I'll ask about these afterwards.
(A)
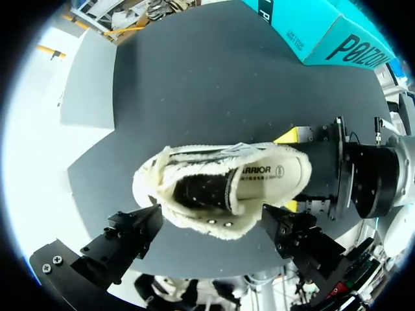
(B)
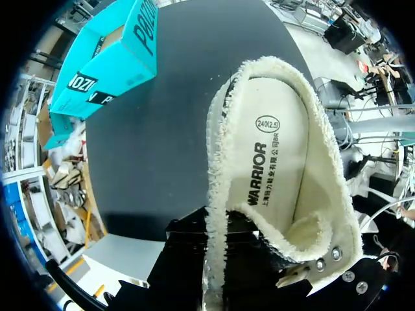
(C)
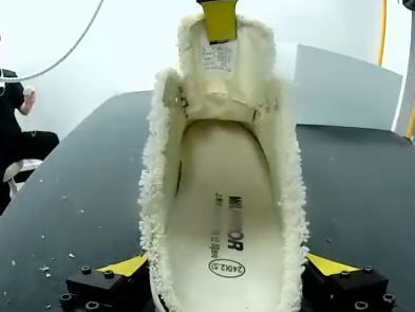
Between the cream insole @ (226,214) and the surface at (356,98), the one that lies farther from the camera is the surface at (356,98).
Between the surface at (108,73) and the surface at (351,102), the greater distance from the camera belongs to the surface at (108,73).
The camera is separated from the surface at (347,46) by 1.335 m.
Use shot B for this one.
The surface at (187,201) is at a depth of 0.283 m.
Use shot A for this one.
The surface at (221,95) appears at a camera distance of 0.204 m.
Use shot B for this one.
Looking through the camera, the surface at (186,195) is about 0.282 m away.
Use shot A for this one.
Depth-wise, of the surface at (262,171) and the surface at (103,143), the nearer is the surface at (262,171).
